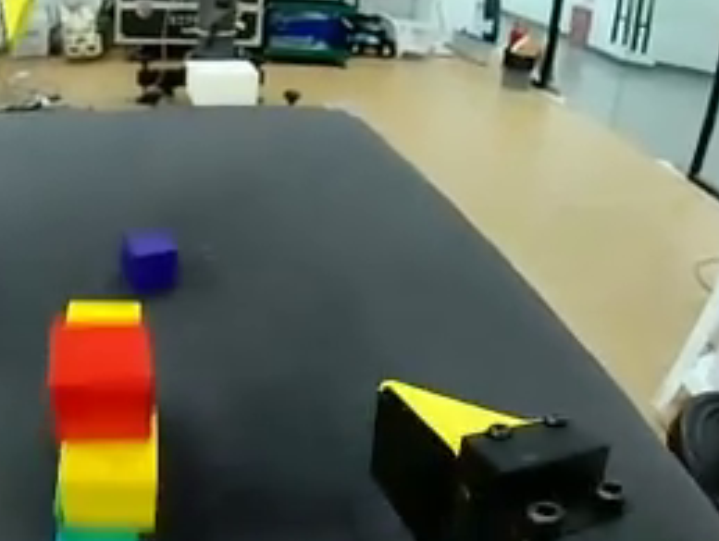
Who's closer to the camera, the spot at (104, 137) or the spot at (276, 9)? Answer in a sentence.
Comparing how far the spot at (104, 137) and the spot at (276, 9) are from the camera, the nearer is the spot at (104, 137).
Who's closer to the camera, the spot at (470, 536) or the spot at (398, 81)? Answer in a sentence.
Comparing how far the spot at (470, 536) and the spot at (398, 81) are from the camera, the nearer is the spot at (470, 536).
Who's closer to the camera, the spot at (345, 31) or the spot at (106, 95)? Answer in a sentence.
Comparing how far the spot at (345, 31) and the spot at (106, 95) are from the camera, the nearer is the spot at (106, 95).
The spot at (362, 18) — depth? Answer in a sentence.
Relative to the camera, the spot at (362, 18) sits at a depth of 13.7 ft.
